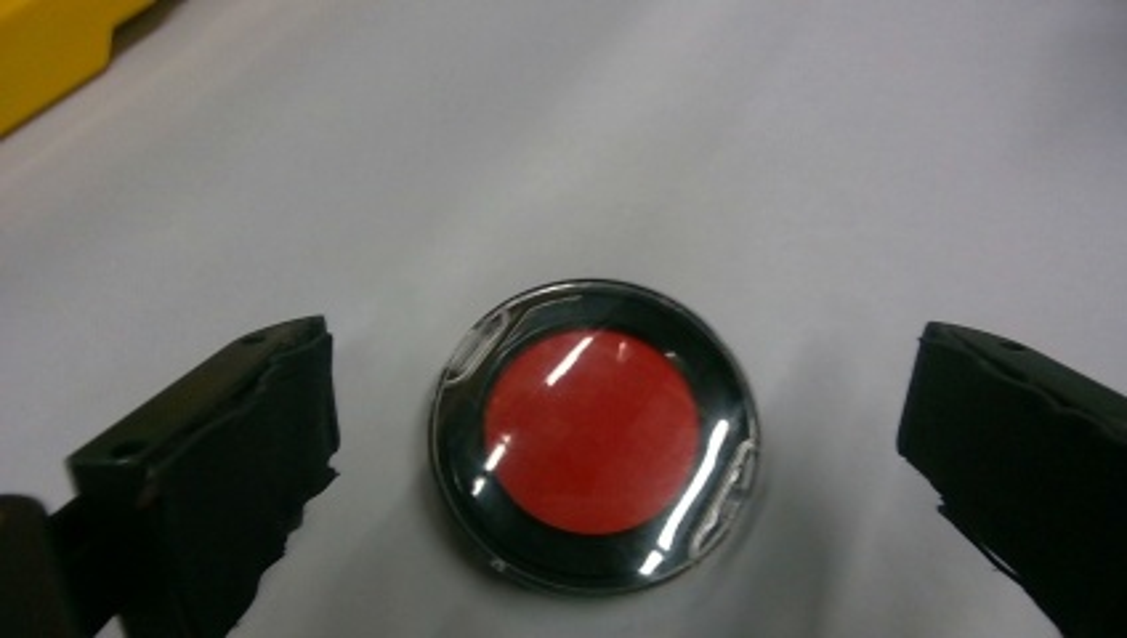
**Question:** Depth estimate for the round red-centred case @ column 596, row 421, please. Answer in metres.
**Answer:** 0.110 metres.

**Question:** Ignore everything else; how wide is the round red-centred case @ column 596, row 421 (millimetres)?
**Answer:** 62 millimetres.

